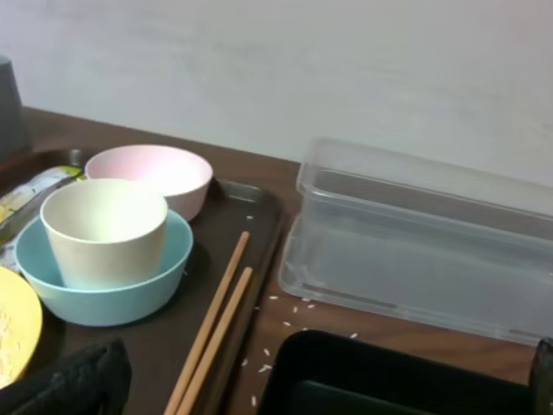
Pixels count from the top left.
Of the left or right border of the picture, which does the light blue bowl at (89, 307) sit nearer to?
Left
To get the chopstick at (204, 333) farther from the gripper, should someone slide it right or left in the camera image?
Left
